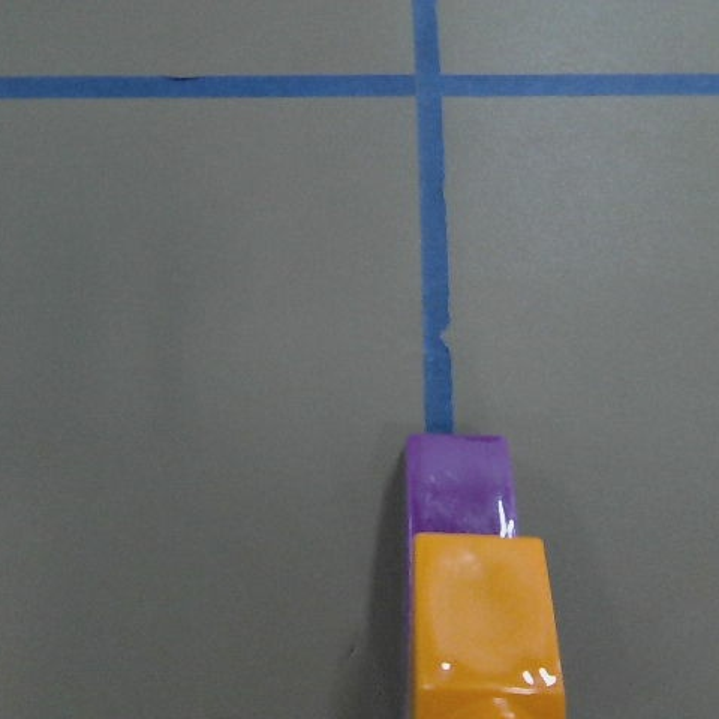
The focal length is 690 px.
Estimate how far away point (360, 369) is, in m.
0.239
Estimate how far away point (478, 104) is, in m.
0.271
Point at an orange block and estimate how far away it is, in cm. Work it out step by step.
Location: (484, 658)
Edges: (414, 626), (554, 626)
Span in the image = 554 - 414 = 140 px
Real span: about 3.2 cm
Distance = focal length * real span / span in the image = 690 * 3.2 / 140 = 15.8 cm
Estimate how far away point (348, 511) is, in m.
0.225
